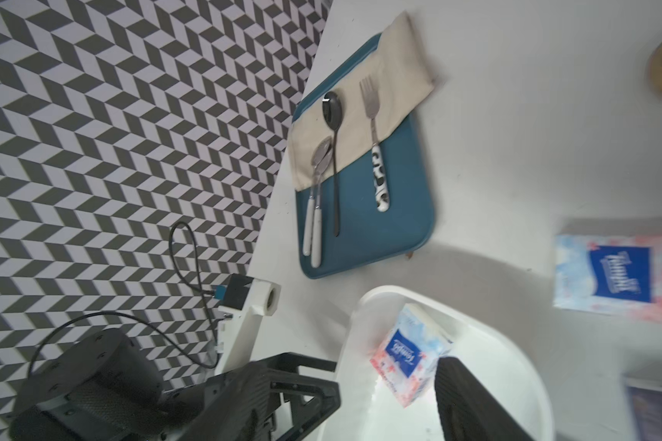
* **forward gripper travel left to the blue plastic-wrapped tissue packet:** 10.2 centimetres.
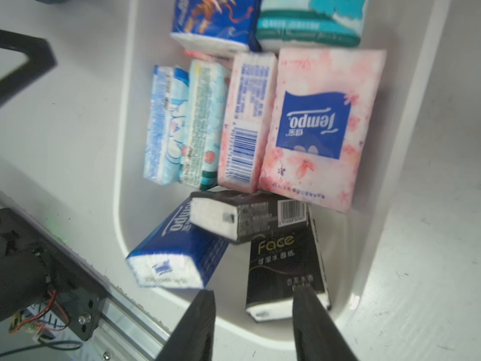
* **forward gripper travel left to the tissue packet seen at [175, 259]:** 2.8 centimetres.
